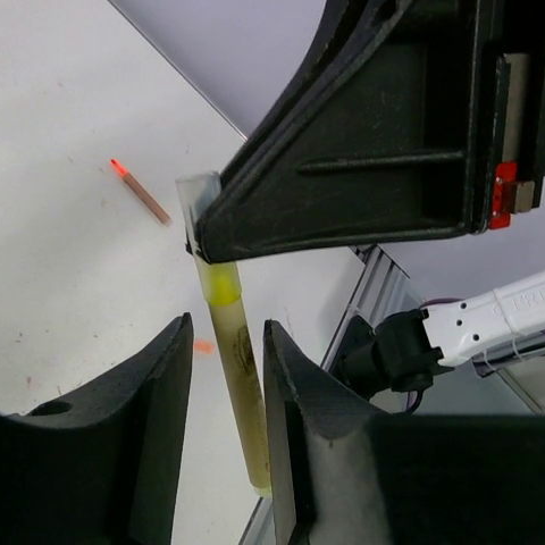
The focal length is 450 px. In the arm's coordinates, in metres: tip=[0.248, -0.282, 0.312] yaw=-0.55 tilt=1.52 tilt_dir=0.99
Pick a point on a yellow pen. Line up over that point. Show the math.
Yellow pen: at (242, 387)
Spot straight below the gripper: (228, 328)
Gap right in the image: about 0.010 m
Gap up in the image: about -0.018 m
Image right, in the arm's axes = (cos(yaw), sin(yaw)) = (cos(-0.55), sin(-0.55)) = (0.853, -0.523)
Image up, in the arm's axes = (-sin(yaw), cos(yaw)) = (0.523, 0.853)
Move = gap right * image right + gap up * image up = 0.010 * (0.853, -0.523) + (-0.018) * (0.523, 0.853) = (-0.001, -0.021) m
Goal = tip + move = (0.248, -0.282) + (-0.001, -0.021) = (0.247, -0.303) m
Distance to move = sqrt((-0.001)^2 + (-0.021)^2) = 0.021 m
Lined up already (within 0.02 m)? 0.021 >= 0.02, so no
